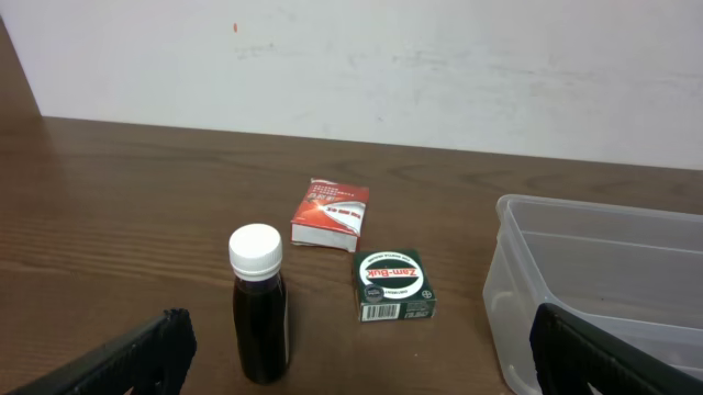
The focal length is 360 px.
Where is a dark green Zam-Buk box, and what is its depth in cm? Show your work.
Pixel: (393, 289)
Endpoints: (357, 287), (429, 282)
Apparent span = sqrt((429 - 357)**2 + (287 - 282)**2) = 72 px
True span ~ 6.2 cm
Depth = focal length * true span / apparent span = 360 * 6.2 / 72 = 31.0 cm
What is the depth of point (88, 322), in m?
0.276
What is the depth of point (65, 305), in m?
0.288
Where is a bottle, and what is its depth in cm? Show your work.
Pixel: (259, 300)
Endpoints: (233, 305), (287, 302)
Apparent span = sqrt((287 - 233)**2 + (305 - 302)**2) = 54 px
True span ~ 3.2 cm
Depth = focal length * true span / apparent span = 360 * 3.2 / 54 = 21.3 cm
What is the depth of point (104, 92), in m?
0.597
